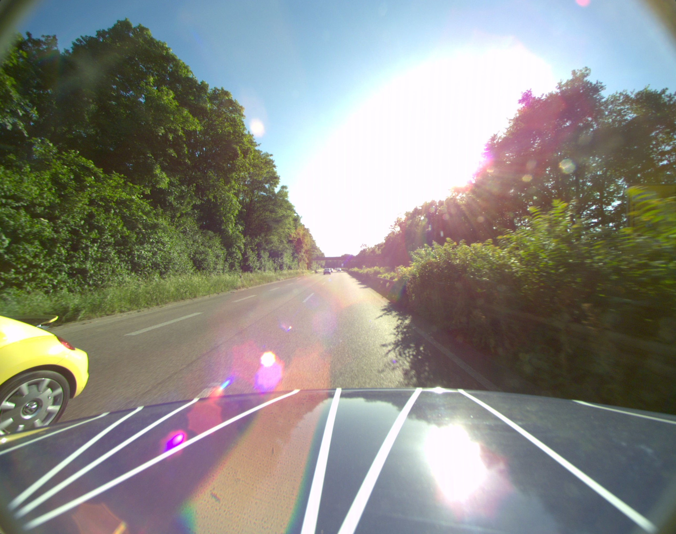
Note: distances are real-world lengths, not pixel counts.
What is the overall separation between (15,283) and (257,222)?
3604 centimetres

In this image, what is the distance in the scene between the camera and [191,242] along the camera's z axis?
19.2 meters

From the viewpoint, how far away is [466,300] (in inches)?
198

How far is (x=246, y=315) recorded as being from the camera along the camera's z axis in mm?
8817

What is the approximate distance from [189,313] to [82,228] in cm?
666

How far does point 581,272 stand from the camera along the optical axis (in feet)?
9.00

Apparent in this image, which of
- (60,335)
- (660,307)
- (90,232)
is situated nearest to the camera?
(660,307)

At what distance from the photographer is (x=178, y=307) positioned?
1170 centimetres

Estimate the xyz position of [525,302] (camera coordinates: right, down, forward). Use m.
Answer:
(3.17, 0.55, 4.04)

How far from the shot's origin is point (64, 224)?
961 cm

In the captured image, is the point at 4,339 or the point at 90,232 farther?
the point at 90,232

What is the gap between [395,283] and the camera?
41.8ft

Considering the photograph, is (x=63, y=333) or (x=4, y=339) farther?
(x=63, y=333)

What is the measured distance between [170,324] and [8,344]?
245 inches

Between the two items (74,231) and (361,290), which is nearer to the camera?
(74,231)

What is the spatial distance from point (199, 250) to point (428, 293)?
19.1 meters

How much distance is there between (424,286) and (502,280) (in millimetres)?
4131

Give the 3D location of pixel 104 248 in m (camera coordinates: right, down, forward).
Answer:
(-10.96, -1.00, 11.07)

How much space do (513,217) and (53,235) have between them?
36.9 m

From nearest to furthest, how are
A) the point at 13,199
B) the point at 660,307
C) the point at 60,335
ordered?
the point at 660,307, the point at 60,335, the point at 13,199

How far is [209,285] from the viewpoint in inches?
622

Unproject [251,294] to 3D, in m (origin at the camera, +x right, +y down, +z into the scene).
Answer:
(-6.16, 1.72, 16.64)

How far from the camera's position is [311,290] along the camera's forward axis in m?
18.2
